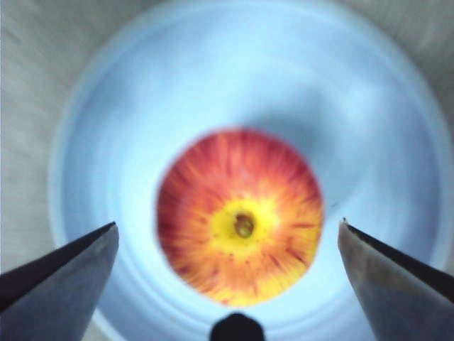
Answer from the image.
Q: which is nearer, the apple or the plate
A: The apple.
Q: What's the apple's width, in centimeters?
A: Roughly 6.3 cm.
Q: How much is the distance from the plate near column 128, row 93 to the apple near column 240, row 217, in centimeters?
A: Roughly 11.6 cm.
